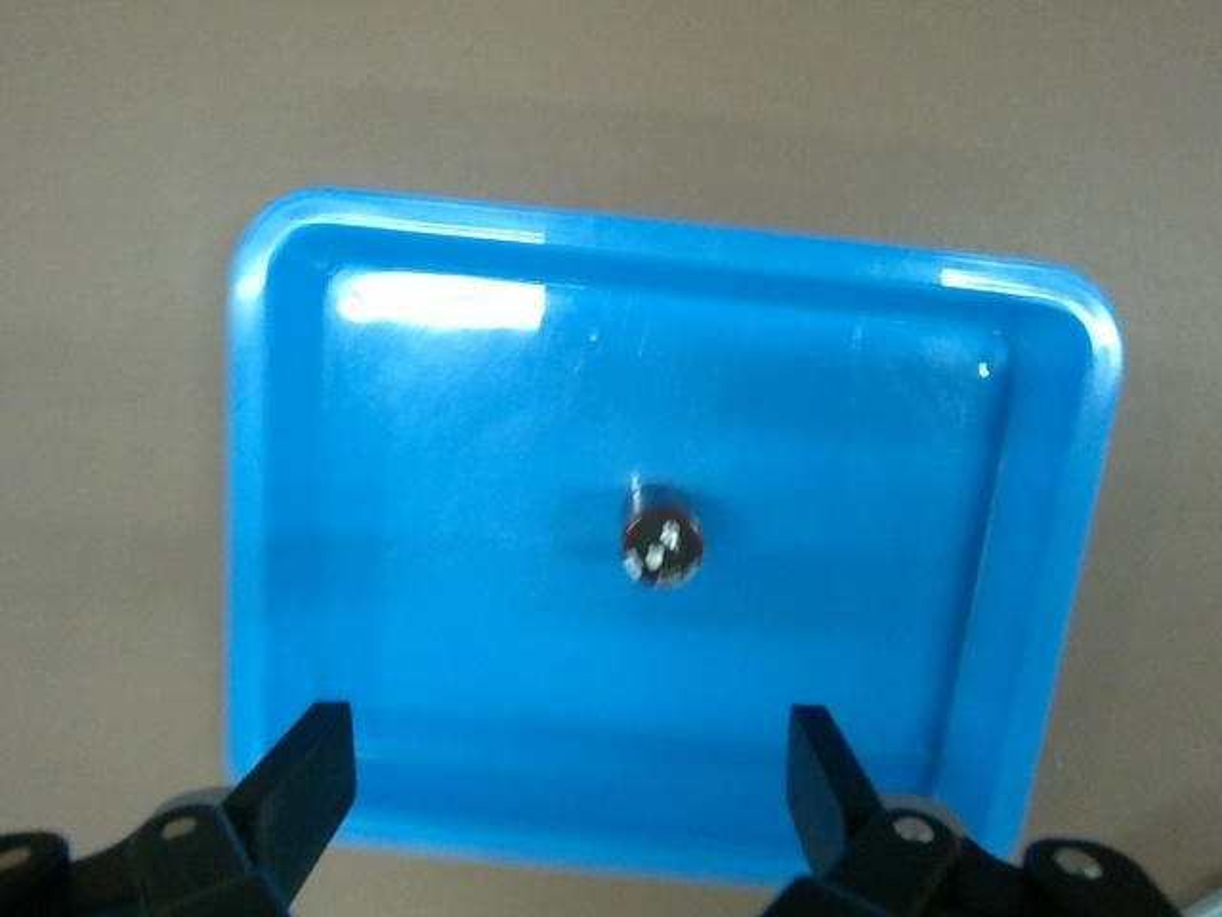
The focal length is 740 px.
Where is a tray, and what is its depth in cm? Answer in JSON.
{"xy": [289, 480], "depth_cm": 30.0}
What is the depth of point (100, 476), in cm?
31.3
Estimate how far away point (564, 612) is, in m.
0.323
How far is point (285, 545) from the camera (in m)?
0.304
